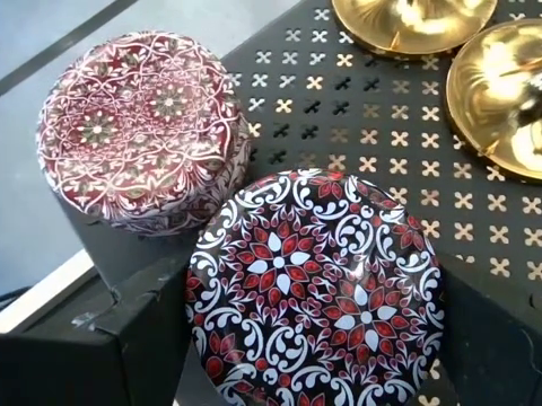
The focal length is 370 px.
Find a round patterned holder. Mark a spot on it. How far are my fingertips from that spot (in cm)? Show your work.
Where the fingertips would meet: pixel (309, 270), depth: about 11.0 cm
Round patterned holder: pixel (143, 148), depth: about 10.2 cm
Ahead = object depth - fingertip depth = 10.2 - 11.0 = -0.8 cm
Right of the fingertips: about -4.7 cm
Down from the fingertips: about -3.5 cm
Total distance = sqrt(ahead^2 + right^2 + down^2) = sqrt((-0.8)^2 + (-4.7)^2 + (-3.5)^2) = 5.9 cm
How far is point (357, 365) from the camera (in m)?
0.076
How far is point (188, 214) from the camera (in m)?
0.106
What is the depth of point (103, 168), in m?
0.102
